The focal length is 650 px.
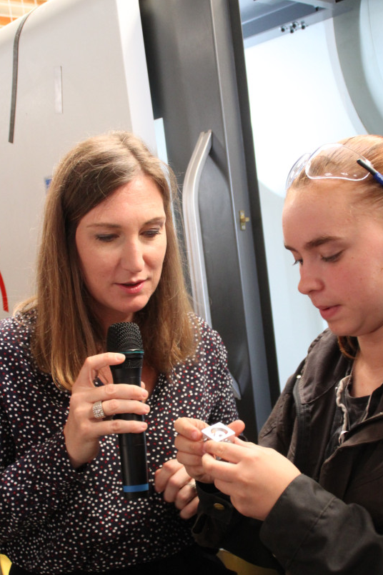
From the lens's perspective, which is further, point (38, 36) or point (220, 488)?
point (38, 36)

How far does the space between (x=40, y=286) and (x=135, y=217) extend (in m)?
0.24

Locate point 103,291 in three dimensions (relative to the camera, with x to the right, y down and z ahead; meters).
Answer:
(-0.17, 0.01, 1.24)

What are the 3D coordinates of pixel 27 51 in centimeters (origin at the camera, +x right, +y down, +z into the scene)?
(-47, -67, 189)

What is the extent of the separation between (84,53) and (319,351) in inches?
40.0

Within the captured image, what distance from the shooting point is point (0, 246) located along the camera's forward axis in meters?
2.14

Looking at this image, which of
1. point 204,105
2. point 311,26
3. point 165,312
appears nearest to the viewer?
point 165,312

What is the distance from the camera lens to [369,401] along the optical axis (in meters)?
1.00

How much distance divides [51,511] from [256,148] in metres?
1.29

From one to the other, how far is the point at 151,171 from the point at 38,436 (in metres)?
0.55

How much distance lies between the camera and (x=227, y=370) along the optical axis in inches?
56.0

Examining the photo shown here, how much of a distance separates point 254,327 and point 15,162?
911 millimetres

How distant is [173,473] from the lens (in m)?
1.16

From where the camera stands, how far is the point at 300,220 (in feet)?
3.28

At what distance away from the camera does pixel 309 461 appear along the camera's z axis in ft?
3.61

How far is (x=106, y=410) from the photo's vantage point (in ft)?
3.18

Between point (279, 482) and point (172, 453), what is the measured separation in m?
0.38

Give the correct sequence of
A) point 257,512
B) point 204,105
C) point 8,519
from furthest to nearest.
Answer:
point 204,105
point 8,519
point 257,512

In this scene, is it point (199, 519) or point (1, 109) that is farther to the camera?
point (1, 109)

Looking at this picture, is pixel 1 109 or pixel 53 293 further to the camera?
pixel 1 109

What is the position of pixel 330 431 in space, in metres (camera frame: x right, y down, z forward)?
(0.24, 0.24, 1.08)

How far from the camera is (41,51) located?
72.7 inches

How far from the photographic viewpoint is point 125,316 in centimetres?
135
